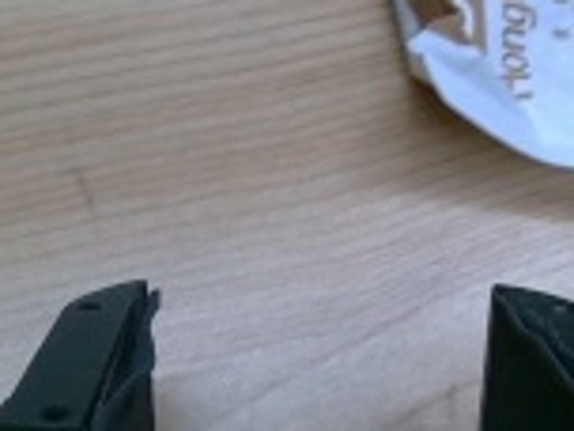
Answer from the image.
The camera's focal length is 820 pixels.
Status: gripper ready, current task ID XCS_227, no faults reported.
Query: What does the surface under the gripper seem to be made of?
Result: Wood or wood-look laminate
Query: How far does the camera sit from pixel <432, 103>? Answer in a sentence.
Result: The estimated depth of pixel <432, 103> from the camera is 15 cm.
Query: Find the distance between pixel <224, 24> and the loose white sachet located at <526, 13>. Answer in a sentence.
Result: Pixel <224, 24> and the loose white sachet located at <526, 13> are 5 cm apart.
Query: Find which of pixel <477, 300> and the loose white sachet located at <526, 13> lies farther from the camera. Answer in a sentence.
Result: Of pixel <477, 300> and the loose white sachet located at <526, 13>, the camera is farther from the loose white sachet located at <526, 13>.
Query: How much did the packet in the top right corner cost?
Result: Can't tell from the photo
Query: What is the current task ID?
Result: The current task ID is XCS_227.
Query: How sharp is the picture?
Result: The picture is rather blurry and low in detail.
Query: Is pixel <462, 96> nearer the camera than pixel <224, 24>, or is it the reverse? Answer in a sentence.
Result: When pixel <462, 96> and pixel <224, 24> are compared by distance to the camera, the closer is pixel <462, 96>.
